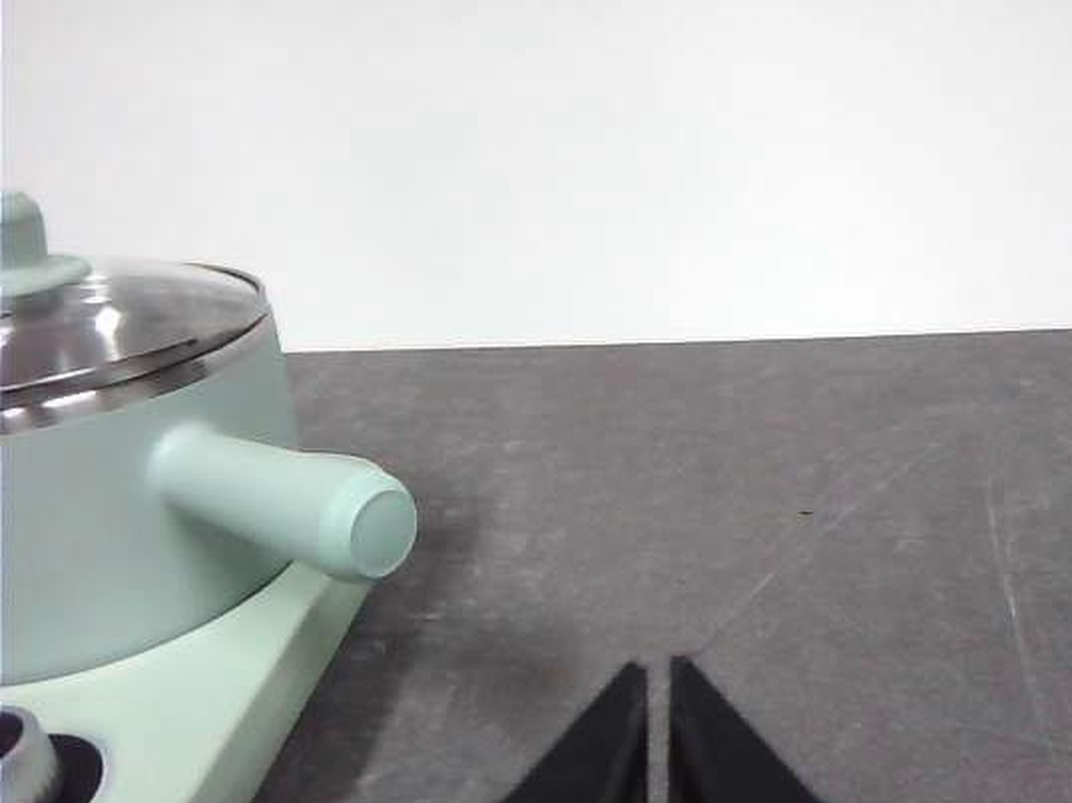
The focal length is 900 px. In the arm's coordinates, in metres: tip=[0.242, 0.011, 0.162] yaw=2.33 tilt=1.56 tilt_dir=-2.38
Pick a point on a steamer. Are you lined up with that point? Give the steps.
Steamer: at (110, 517)
Where the gripper would land if lowered vertically: below the picture
Error right in the picture ≈ -0.166 m
Error up in the picture ≈ 0.143 m
Picture right, in the arm's axes = (cos(yaw), sin(yaw)) = (cos(2.33), sin(2.33)) = (-0.688, 0.725)
Picture up, in the arm's axes = (-sin(yaw), cos(yaw)) = (-0.725, -0.688)
Move = error right · picture right + error up · picture up = -0.166 · (-0.688, 0.725) + 0.143 · (-0.725, -0.688) = (0.011, -0.219) m
Target = tip + move = (0.242, 0.011) + (0.011, -0.219) = (0.253, -0.208) m
Length of the move = √(0.011² + (-0.219)²) = 0.219 m
Lined up (within 0.02 m)? 0.219 ≥ 0.02, so no
